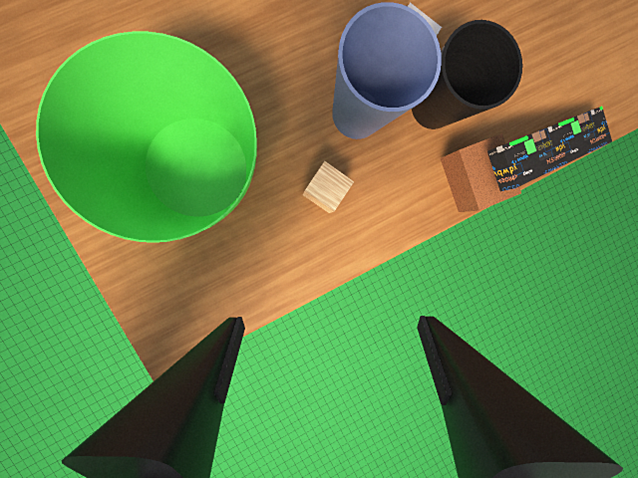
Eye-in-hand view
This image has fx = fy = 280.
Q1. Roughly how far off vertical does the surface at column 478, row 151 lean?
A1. 90 degrees

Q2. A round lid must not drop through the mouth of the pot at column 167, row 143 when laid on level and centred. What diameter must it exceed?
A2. 145 millimetres

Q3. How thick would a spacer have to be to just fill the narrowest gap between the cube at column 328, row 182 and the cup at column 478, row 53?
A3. 108 millimetres

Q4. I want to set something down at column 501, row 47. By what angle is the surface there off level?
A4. 82 degrees

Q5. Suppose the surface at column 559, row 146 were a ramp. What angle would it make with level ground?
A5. 14 degrees

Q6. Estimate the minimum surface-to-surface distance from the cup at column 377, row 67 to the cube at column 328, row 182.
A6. 42 millimetres

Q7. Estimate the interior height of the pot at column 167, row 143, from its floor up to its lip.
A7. 100 millimetres

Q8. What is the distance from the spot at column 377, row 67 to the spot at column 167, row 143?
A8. 228 millimetres

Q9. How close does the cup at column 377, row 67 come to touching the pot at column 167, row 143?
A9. 73 millimetres

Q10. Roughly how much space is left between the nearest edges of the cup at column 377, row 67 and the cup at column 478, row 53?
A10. 16 millimetres

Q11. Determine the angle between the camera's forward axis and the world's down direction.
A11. 7 degrees

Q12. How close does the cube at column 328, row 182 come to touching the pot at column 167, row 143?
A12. 53 millimetres

